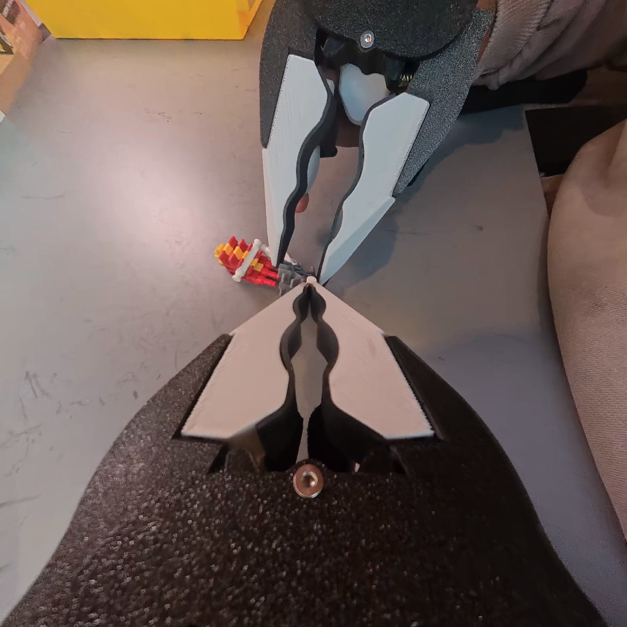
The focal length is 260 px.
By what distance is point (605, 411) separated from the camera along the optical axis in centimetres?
12.7

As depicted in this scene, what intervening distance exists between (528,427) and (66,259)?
0.34m

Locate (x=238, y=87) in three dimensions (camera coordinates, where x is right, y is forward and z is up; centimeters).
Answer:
(-8.1, 28.5, 24.5)

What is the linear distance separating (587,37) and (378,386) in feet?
1.01

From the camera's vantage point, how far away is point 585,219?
166 millimetres

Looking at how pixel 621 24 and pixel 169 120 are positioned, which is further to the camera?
pixel 169 120

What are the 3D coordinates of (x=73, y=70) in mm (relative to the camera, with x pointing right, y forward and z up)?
(-293, 322, 297)

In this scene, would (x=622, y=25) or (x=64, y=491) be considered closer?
(x=64, y=491)

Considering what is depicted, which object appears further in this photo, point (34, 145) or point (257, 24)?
point (257, 24)

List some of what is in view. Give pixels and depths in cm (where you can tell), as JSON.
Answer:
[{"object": "thin white rod", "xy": [311, 280]}, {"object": "yellow bin", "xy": [146, 20], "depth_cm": 31.9}]

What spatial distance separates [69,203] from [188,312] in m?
0.17

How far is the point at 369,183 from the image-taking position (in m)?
0.13

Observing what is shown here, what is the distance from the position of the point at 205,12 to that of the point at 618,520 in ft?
1.80

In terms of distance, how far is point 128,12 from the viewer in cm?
31.3

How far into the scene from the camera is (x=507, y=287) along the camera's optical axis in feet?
0.57

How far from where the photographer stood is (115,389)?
0.17 m

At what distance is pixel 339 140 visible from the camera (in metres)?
0.18

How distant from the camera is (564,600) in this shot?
4.1 centimetres
